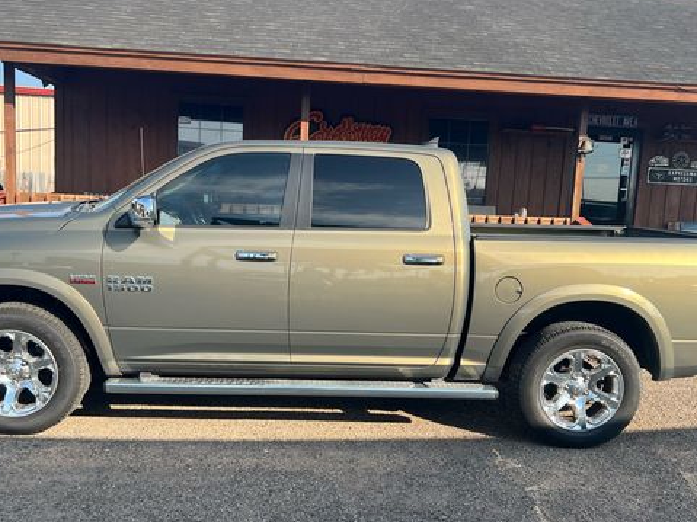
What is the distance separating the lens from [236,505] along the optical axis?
3600 mm

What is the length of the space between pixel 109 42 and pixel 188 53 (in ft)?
3.41

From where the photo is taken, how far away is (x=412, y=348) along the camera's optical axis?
4.62 m

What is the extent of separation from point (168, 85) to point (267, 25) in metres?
2.14

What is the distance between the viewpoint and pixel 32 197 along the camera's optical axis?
10026mm

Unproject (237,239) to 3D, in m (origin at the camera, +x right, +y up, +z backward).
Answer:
(-0.69, 0.13, -4.48)

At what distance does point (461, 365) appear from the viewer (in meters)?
4.67

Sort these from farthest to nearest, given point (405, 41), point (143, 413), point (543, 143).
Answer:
point (543, 143) → point (405, 41) → point (143, 413)

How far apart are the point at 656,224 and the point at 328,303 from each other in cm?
1037

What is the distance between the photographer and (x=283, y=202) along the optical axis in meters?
4.62

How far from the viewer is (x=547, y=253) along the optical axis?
15.1 feet

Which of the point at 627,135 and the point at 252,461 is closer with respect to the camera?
the point at 252,461

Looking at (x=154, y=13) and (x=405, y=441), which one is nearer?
(x=405, y=441)

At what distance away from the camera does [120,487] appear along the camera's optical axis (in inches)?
148

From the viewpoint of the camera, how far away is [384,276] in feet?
14.7

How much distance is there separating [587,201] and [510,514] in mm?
10486

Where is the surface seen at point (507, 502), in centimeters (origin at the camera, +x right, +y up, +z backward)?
(84, -128, -379)

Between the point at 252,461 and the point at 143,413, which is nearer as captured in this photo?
the point at 252,461

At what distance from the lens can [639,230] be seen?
6188mm

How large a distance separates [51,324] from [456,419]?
2.81 meters

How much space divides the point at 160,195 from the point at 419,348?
1911 mm

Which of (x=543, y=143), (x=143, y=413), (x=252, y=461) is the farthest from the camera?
(x=543, y=143)

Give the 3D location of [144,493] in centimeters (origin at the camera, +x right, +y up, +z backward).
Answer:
(-106, -122, -369)
